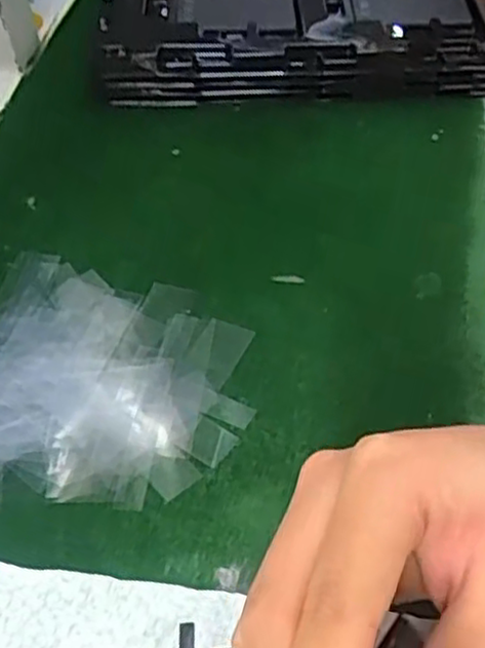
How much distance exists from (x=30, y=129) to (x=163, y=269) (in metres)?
0.142

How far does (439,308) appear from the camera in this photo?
34.5cm

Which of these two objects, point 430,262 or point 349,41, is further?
point 349,41

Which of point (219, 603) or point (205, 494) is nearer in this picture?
point (219, 603)

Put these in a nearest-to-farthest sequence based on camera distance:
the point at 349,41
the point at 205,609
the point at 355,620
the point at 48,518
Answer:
1. the point at 355,620
2. the point at 205,609
3. the point at 48,518
4. the point at 349,41

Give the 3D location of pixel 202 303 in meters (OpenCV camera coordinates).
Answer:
(-0.018, -0.009, 0.353)

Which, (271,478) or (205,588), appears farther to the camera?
(271,478)

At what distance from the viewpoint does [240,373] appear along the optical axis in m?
0.325

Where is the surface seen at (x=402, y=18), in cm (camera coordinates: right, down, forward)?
(10.4, -19.5, 47.1)

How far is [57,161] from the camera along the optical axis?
1.384 ft

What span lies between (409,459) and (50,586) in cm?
16.3

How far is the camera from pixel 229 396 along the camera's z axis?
1.040ft

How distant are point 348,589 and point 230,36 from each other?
39.5 cm

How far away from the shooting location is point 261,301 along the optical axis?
1.159 feet

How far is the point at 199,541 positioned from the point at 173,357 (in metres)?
0.091

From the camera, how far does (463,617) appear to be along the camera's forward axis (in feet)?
0.494

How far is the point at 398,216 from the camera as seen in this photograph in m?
0.388

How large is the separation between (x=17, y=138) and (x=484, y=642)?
387mm

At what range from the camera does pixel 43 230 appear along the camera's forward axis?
15.44 inches

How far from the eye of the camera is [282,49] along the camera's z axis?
0.451 meters

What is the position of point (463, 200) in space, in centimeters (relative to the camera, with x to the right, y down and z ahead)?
(12.3, -6.8, 39.3)

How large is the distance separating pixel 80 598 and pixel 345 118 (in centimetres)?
31.5

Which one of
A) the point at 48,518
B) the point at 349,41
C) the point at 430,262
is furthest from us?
the point at 349,41
